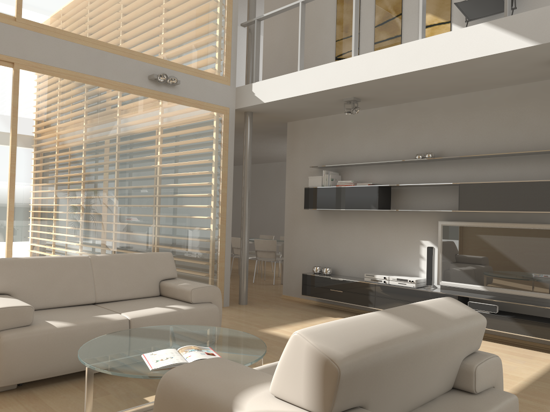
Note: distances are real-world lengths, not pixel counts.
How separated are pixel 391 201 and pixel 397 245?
1.84ft

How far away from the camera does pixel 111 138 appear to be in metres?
5.28

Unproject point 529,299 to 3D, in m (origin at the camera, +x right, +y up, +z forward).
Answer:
(2.60, -0.95, 4.86)

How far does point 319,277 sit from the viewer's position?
21.1ft

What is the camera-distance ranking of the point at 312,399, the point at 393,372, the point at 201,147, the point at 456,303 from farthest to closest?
the point at 201,147 → the point at 456,303 → the point at 393,372 → the point at 312,399

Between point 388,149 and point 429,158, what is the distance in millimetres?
714

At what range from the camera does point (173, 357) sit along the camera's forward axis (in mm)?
2808

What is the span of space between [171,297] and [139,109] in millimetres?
2292

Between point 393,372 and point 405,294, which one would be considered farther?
point 405,294

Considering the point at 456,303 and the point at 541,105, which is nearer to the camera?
the point at 456,303

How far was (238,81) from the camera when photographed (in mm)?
10469

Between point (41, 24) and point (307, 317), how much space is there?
4350 mm

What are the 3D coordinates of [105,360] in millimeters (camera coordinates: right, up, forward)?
(-998, -907, 2797)

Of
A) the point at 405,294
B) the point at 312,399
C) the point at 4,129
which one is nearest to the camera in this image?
the point at 312,399

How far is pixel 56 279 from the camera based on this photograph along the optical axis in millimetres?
4002

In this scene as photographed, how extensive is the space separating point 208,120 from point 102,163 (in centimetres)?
158

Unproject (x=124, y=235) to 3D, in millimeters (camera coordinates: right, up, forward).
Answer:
(-1705, -331, 5391)

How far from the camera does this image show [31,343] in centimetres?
323

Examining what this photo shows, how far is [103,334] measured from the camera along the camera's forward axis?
11.7ft

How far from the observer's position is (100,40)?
518 cm

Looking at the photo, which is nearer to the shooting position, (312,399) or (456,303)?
(312,399)

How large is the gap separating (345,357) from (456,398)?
94 centimetres

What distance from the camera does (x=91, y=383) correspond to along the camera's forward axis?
2.73 metres
